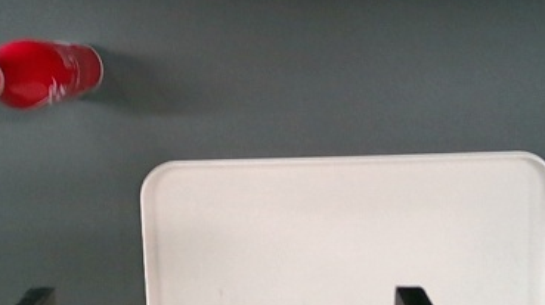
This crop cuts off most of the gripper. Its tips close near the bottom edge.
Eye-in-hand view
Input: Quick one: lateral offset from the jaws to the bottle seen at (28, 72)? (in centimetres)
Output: 14.8 centimetres left.
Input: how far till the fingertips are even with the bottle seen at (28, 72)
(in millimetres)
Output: Approximately 242 millimetres.
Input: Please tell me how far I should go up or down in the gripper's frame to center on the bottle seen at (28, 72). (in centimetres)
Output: 4.3 centimetres up.
